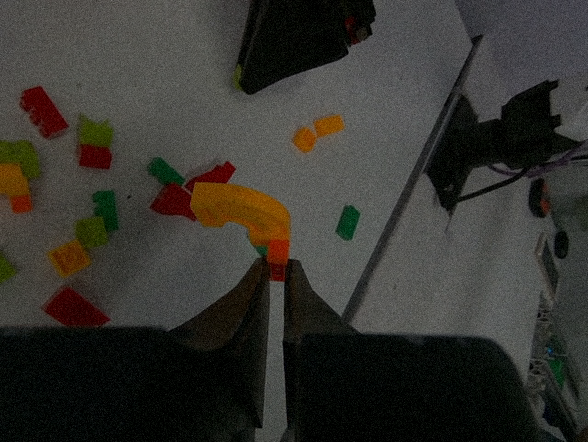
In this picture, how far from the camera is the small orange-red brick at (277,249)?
About 0.137 meters.

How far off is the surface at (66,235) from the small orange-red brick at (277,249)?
About 0.140 meters.

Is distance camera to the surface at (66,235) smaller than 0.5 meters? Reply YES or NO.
YES.

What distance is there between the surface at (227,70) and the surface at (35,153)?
About 0.156 meters.

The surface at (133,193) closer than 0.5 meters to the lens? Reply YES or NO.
YES.

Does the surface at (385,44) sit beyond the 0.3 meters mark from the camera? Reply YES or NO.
YES.

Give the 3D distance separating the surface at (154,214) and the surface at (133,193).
About 0.018 meters.

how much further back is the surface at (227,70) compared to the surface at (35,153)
About 0.104 meters.

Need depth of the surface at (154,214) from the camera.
About 0.237 meters.

